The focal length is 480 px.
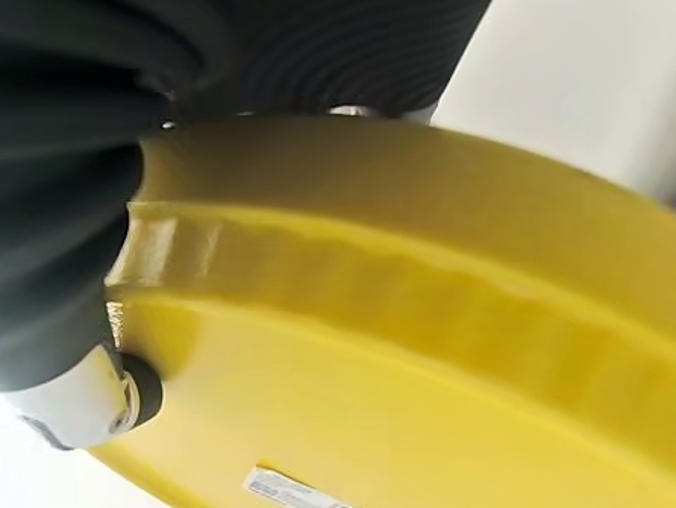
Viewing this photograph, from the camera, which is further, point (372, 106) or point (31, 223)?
point (372, 106)

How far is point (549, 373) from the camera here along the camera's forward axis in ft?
0.262

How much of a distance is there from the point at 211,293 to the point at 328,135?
0.036m

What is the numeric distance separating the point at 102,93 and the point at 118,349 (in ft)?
0.261

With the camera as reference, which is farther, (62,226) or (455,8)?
(455,8)

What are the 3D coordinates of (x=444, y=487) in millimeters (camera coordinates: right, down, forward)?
(35, 76, 155)

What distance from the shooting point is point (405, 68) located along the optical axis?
94mm

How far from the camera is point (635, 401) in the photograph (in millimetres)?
82

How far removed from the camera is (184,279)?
0.265 ft

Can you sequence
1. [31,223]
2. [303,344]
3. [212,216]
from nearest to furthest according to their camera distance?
[31,223] < [212,216] < [303,344]

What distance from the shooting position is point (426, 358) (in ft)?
0.257

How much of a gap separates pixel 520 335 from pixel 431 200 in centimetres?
2.6

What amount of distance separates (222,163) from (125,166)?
27 millimetres

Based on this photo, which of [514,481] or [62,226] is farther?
[514,481]

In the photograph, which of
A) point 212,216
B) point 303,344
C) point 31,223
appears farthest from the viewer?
point 303,344

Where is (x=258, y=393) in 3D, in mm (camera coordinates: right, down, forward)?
(-23, 40, 132)

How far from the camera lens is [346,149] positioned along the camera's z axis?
89 mm

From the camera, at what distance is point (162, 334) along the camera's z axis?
0.403ft

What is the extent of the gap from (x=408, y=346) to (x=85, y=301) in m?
0.052

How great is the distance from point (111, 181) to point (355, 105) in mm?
56

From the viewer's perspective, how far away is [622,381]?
8.2 cm

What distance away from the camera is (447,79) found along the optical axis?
0.104 m

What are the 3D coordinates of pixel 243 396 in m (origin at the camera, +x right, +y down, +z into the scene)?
(-0.028, 0.042, 0.136)
